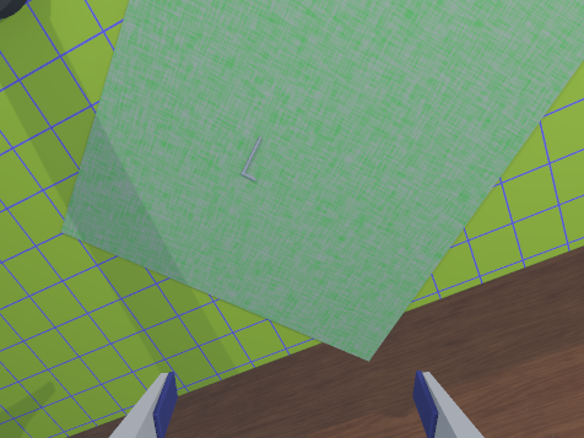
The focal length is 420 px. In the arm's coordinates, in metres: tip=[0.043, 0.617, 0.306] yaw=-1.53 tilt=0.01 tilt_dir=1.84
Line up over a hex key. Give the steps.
Hex key: at (250, 160)
Spot straight below the gripper: (295, 164)
Offset right in the image ≈ -0.044 m
Offset up in the image ≈ 0.006 m
Image right, in the arm's axes = (cos(yaw), sin(yaw)) = (cos(-1.53), sin(-1.53)) = (0.041, -0.999)
Image up, in the arm's axes = (-sin(yaw), cos(yaw)) = (0.999, 0.041)
Move = offset right × image right + offset up × image up = -0.044 × (0.041, -0.999) + 0.006 × (0.999, 0.041) = (0.004, 0.044) m
Target = tip + move = (0.043, 0.617) + (0.004, 0.044) = (0.047, 0.661) m
Length of the move = √(0.004² + 0.044²) = 0.044 m
Already lined up (within 0.02 m)? 0.044 ≥ 0.02, so no
